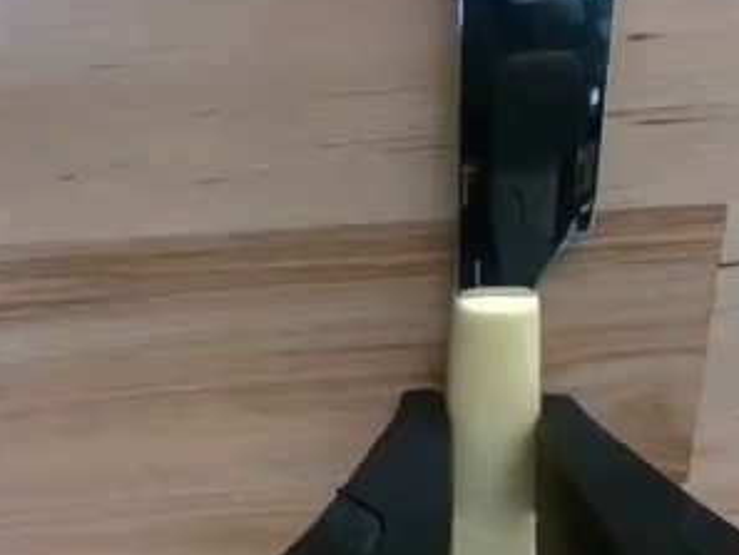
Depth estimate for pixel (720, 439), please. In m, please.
It's roughly 0.098 m from the lens.

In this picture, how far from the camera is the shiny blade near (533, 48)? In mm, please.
Somewhere near 77 mm.

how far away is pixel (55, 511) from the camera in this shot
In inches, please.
The depth is 4.3 in.

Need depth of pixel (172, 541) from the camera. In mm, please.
Its depth is about 110 mm.

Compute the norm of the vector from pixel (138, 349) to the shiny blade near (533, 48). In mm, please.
My estimate is 56 mm.

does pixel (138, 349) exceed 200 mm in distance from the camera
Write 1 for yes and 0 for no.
0

